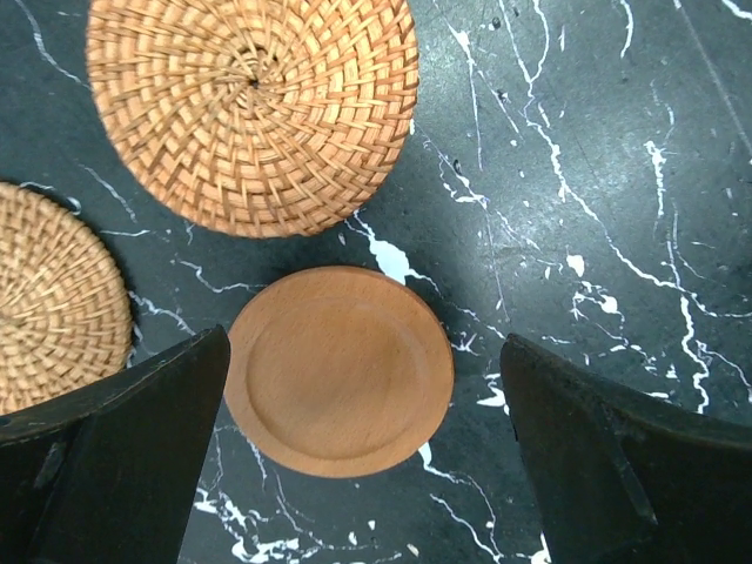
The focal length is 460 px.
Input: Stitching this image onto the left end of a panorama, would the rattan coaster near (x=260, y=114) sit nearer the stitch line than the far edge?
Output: no
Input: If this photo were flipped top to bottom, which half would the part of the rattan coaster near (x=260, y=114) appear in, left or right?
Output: left
